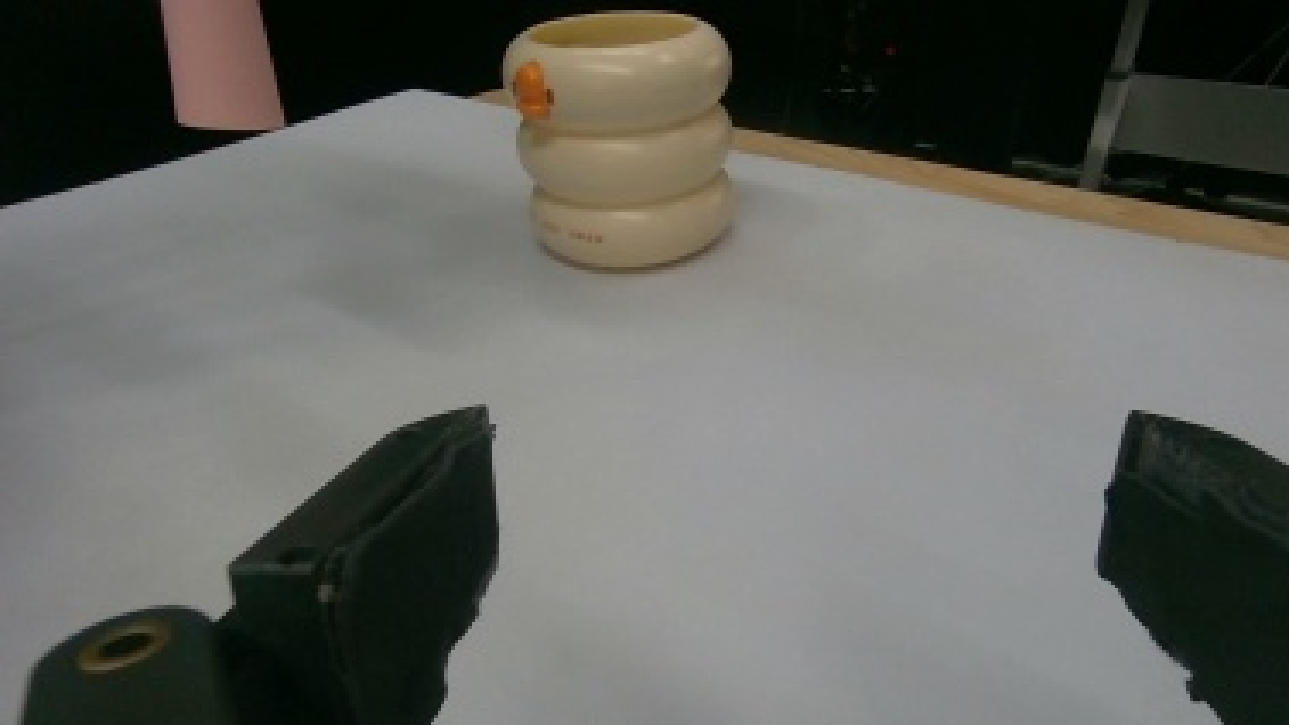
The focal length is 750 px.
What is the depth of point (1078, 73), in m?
1.69
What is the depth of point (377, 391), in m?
0.29
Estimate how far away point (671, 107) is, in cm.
31.6
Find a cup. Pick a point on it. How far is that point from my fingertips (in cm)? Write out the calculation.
Where the fingertips would meet: pixel (782, 452), depth ≈ 11.2 cm
Cup: pixel (620, 138), depth ≈ 31.9 cm
Forward = object depth - fingertip depth = 31.9 - 11.2 = 20.7 cm
Right of the fingertips ≈ -5.3 cm
Down from the fingertips ≈ -12.3 cm
Straight-line distance = √(forward² + right² + down²) = √(20.7² + (-5.3)² + (-12.3)²) = 24.7 cm
